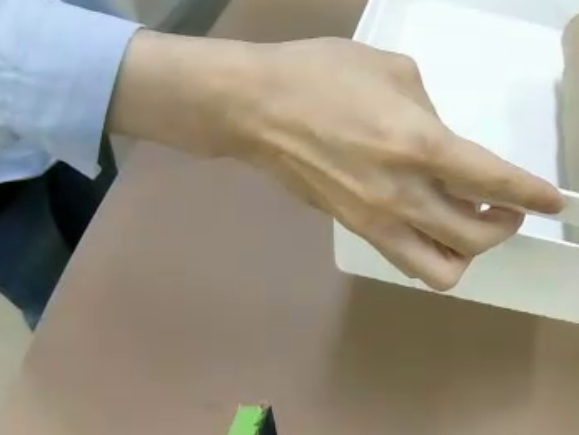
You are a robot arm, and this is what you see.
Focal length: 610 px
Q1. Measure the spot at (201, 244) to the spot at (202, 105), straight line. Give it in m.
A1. 0.329 meters.

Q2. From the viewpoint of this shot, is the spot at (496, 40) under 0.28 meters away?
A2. No.

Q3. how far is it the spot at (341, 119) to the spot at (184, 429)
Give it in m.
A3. 0.325 meters.

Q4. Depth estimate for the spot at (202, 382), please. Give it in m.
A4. 0.489 meters.

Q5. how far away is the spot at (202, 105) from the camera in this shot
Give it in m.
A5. 0.257 meters.

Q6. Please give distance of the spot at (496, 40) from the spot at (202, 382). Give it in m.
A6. 0.392 meters.

